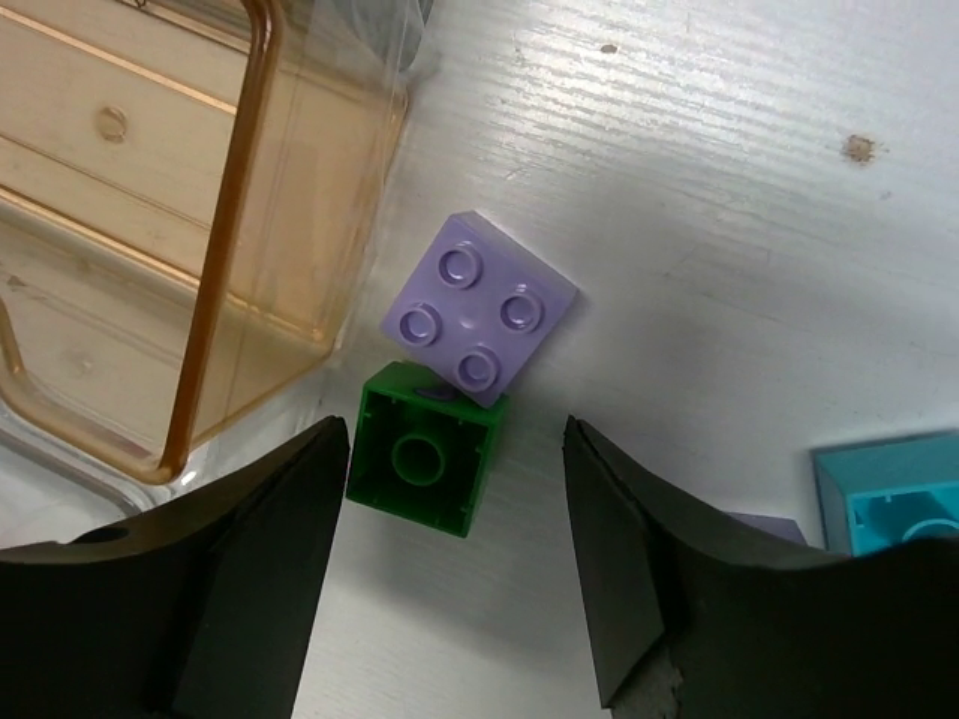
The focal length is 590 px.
Operator: Picture this frame reflected across its horizontal center line. On which side of the green lego at pixel (424, 442), left or right, does the light blue lego at pixel (890, 493) land?
A: right B: left
Robot: A
Operator: Would a gripper moving from the light blue lego at pixel (890, 493) to the green lego at pixel (424, 442) need to go rightward in the frame?
A: no B: yes
Robot: A
Operator: With y measured upward from the image's bottom edge, is the y of the green lego at pixel (424, 442) less than the y of the lilac brick at pixel (481, 300)?
A: no B: yes
Robot: B
